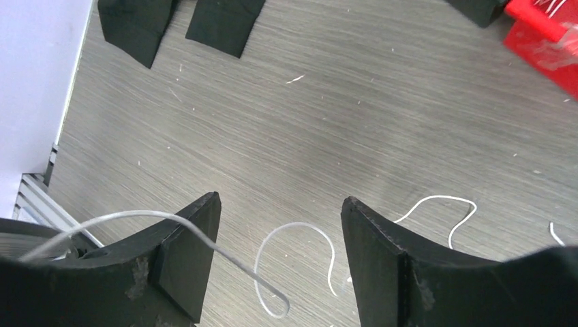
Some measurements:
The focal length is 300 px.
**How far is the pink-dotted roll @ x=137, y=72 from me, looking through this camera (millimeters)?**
no pink-dotted roll in this image

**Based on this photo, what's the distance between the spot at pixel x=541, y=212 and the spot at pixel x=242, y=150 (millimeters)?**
319

